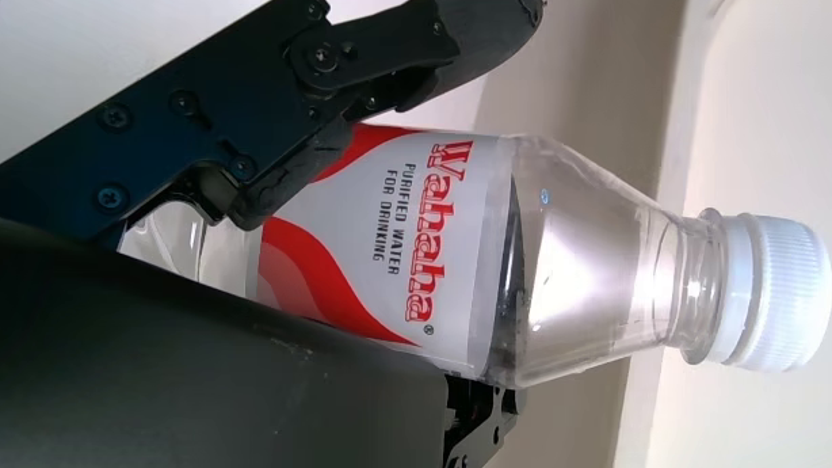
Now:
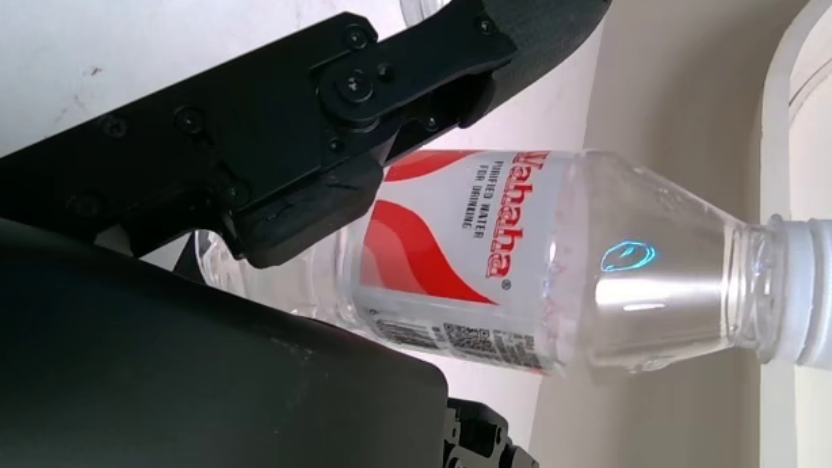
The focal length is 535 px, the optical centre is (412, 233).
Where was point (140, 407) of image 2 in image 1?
on the gripper
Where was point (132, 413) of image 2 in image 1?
on the gripper
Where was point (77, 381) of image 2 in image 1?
on the gripper
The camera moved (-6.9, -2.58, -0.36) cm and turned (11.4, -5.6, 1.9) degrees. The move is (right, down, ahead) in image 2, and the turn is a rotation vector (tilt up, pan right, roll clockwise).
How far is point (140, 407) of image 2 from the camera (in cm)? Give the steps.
Same point in image 1: it moves with the camera, so can't triangulate
Estimated depth ≈ 5.5 cm
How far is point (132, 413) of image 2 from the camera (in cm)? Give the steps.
Same point in image 1: it moves with the camera, so can't triangulate
Estimated depth ≈ 5.4 cm
